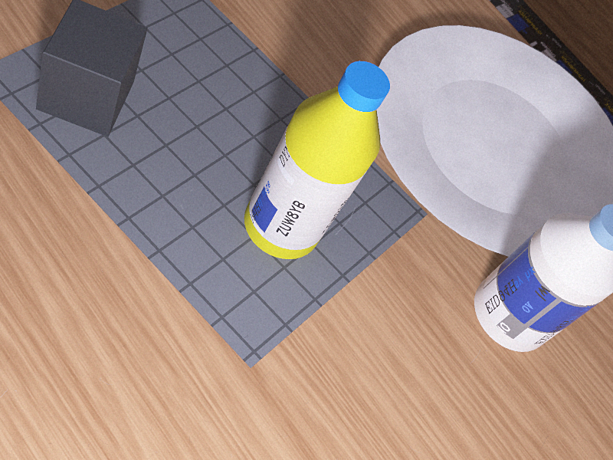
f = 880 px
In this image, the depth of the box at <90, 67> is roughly 618 millimeters.
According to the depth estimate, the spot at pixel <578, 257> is 611 millimeters from the camera.
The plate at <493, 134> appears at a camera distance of 809 millimeters.
